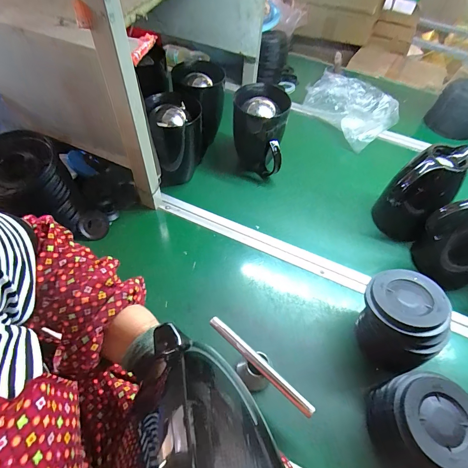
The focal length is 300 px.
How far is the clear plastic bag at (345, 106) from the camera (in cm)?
90.0
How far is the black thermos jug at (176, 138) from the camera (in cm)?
70.6
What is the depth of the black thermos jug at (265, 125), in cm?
74.7
